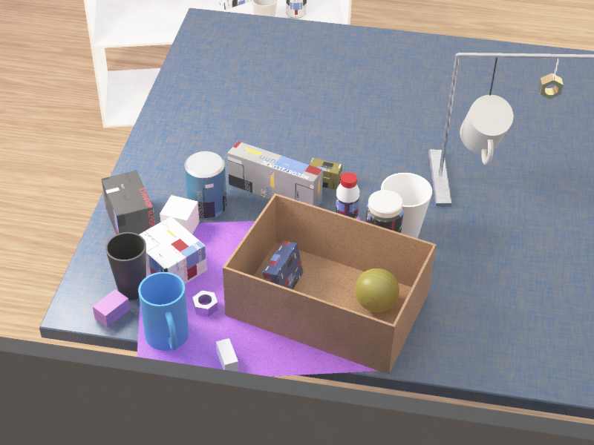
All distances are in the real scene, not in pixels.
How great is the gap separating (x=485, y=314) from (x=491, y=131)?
337 millimetres

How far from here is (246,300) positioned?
1686 mm

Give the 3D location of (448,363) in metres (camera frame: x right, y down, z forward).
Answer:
(0.251, 0.232, 1.672)

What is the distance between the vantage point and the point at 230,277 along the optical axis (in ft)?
5.460

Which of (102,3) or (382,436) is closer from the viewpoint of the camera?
(382,436)

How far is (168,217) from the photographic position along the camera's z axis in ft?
5.973

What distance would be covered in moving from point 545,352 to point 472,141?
0.431 metres

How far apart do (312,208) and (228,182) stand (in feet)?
0.918

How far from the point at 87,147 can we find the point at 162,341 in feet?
5.649

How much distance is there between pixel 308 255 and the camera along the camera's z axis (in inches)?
72.50

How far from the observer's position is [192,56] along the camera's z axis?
2296 mm

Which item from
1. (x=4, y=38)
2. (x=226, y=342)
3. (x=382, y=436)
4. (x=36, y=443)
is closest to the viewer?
(x=382, y=436)

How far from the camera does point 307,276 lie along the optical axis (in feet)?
5.919

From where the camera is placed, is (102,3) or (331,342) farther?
(102,3)

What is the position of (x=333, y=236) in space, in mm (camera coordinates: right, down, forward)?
(65, 26, 1790)

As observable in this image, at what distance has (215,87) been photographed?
2214mm

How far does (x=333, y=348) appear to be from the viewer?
167.0 centimetres
